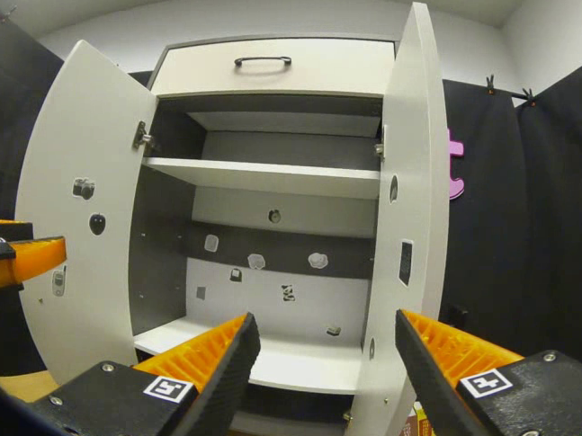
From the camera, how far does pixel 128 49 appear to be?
5.355ft

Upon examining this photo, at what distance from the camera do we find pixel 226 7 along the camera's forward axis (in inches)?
63.28

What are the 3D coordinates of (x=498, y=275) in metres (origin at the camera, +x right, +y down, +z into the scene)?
(0.692, 0.250, 0.780)

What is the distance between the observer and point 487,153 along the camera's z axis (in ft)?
2.821

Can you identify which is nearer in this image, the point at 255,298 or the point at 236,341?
the point at 236,341

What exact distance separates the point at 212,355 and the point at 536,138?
1304mm

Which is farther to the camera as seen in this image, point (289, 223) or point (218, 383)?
point (289, 223)

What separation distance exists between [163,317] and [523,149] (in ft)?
4.790

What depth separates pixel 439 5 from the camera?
1.398 m

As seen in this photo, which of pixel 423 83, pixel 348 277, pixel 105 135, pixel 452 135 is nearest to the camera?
pixel 423 83

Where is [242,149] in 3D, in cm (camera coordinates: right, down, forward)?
(-13.9, -21.4, 78.0)

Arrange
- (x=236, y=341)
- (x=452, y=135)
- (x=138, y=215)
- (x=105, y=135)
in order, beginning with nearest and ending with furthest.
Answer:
1. (x=236, y=341)
2. (x=105, y=135)
3. (x=138, y=215)
4. (x=452, y=135)

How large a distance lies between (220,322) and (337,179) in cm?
57.7

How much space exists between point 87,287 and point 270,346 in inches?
17.40

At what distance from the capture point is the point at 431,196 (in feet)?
0.581

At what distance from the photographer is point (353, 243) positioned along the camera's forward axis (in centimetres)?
71.7

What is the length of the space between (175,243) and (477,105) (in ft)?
4.035

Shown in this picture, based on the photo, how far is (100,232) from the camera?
440mm

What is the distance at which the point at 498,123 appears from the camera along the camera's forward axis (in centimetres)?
87.8

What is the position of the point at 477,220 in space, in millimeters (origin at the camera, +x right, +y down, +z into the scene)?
(623, 29, 828)

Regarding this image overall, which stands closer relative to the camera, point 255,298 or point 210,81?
point 210,81

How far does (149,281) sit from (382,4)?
2.372m

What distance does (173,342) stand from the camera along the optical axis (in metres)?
0.597
